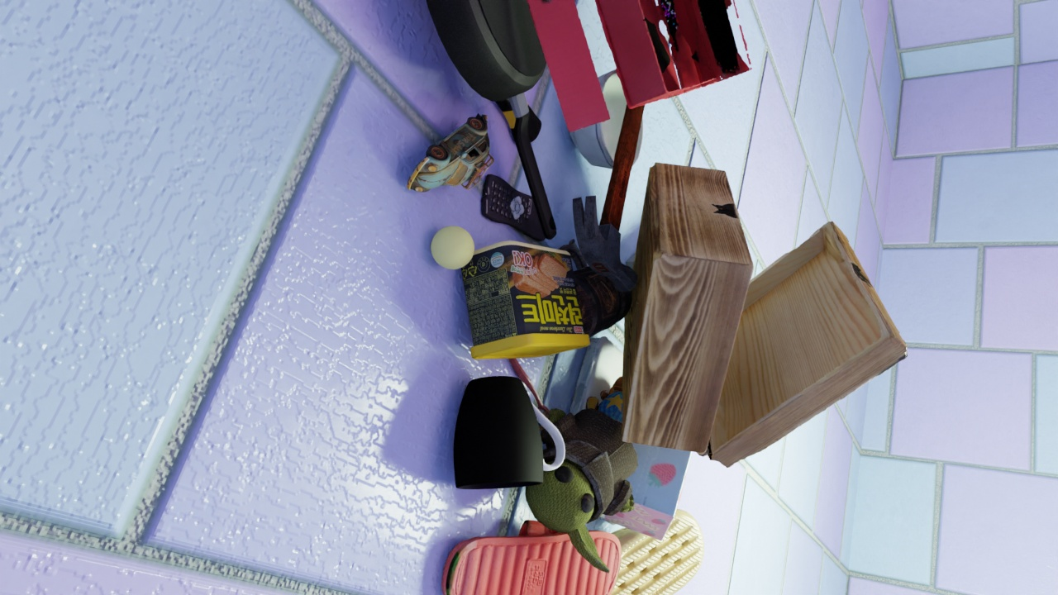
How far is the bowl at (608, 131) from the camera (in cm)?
90.9
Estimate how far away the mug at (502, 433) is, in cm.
73.6
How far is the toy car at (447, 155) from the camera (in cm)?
68.8
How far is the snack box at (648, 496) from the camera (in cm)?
92.7
